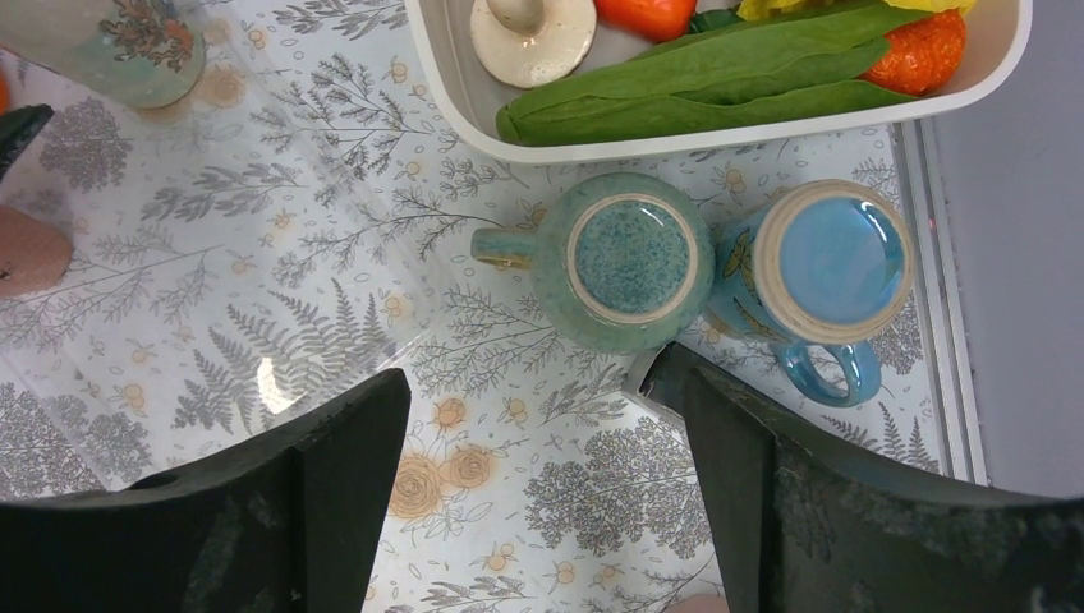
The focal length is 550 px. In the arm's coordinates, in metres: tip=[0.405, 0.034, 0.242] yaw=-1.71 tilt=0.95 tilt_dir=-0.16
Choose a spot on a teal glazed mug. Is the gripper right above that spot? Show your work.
Teal glazed mug: pixel (814, 277)
Spot straight below the gripper: (538, 366)
Error right in the picture ≈ 0.137 m
Error up in the picture ≈ 0.044 m
Picture right, in the arm's axes = (cos(yaw), sin(yaw)) = (cos(-1.71), sin(-1.71)) = (-0.139, -0.990)
Picture up, in the arm's axes = (-sin(yaw), cos(yaw)) = (0.990, -0.139)
Move = error right × picture right + error up × picture up = 0.137 × (-0.139, -0.990) + 0.044 × (0.990, -0.139) = (0.025, -0.142) m
New position = tip + move = (0.405, 0.034) + (0.025, -0.142) = (0.430, -0.108) m
Length of the move = √(0.025² + (-0.142)²) = 0.144 m
Lined up (within 0.02 m)? 0.144 ≥ 0.02, so no
